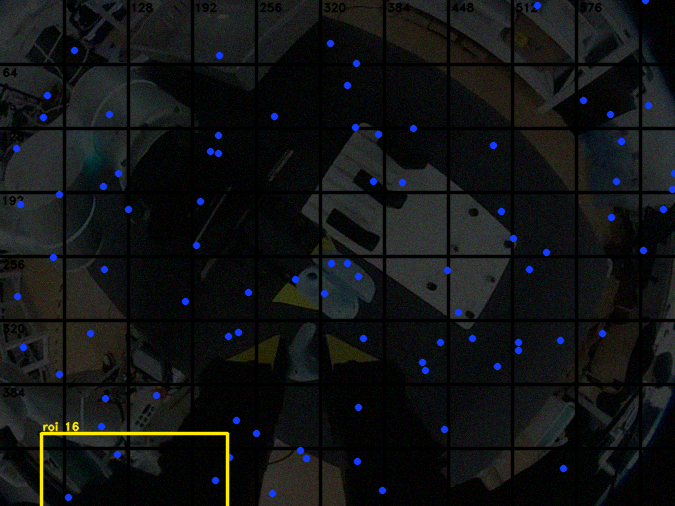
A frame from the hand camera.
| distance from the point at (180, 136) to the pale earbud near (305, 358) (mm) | 147 |
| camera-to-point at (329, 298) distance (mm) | 174 |
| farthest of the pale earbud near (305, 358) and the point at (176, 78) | point at (176, 78) |
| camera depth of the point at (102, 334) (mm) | 1062 |
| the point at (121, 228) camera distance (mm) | 323 |
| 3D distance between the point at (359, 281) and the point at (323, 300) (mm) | 29 |
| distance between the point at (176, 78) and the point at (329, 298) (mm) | 483 |
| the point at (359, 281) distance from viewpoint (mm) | 166 |
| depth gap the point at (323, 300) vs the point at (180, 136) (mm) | 51 |
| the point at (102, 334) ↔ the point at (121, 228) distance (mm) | 1508 |
